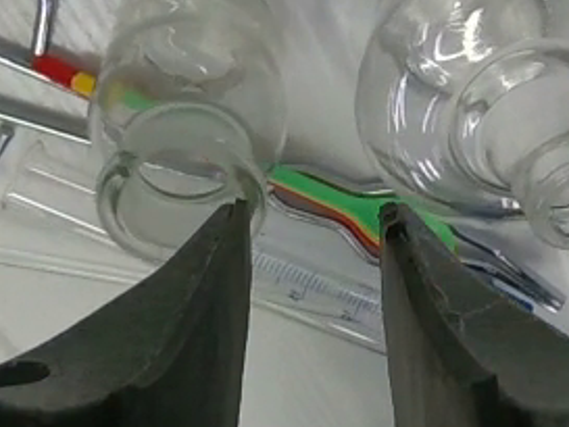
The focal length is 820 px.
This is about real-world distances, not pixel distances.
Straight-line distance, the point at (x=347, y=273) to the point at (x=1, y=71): 0.130 metres.
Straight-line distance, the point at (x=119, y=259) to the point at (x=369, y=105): 0.101 metres.
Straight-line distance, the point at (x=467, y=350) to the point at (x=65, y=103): 0.183 metres.
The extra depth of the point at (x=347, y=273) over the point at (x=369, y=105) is 0.045 metres.
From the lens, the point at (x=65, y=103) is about 0.239 metres away.
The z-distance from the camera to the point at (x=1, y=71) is 0.233 metres.
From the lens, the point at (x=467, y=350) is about 0.083 metres away.
